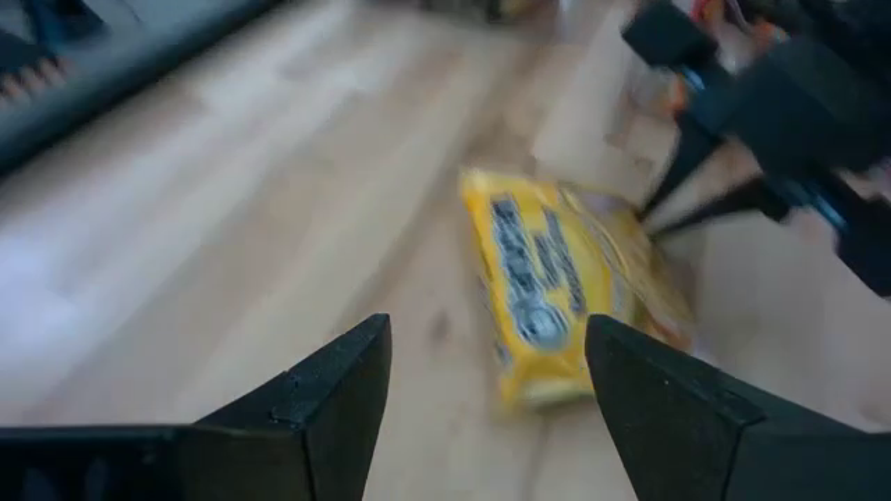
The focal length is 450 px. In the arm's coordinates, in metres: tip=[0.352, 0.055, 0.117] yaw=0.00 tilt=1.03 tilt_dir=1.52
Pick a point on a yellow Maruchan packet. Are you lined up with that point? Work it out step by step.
Yellow Maruchan packet: at (571, 263)
Where the gripper would land, going straight down: (449, 464)
Gap right in the image ≈ 0.058 m
Gap up in the image ≈ 0.086 m
Image right, in the arm's axes = (cos(yaw), sin(yaw)) = (cos(0.00), sin(0.00)) = (1.000, 0.000)
Image up, in the arm's axes = (-sin(yaw), cos(yaw)) = (0.000, 1.000)
Move = gap right · image right + gap up · image up = 0.058 · (1.000, 0.000) + 0.086 · (0.000, 1.000) = (0.058, 0.086) m
Target = tip + move = (0.352, 0.055) + (0.058, 0.086) = (0.410, 0.141) m
Distance to move = √(0.058² + 0.086²) = 0.104 m
Lined up (within 0.02 m)? 0.104 ≥ 0.02, so no
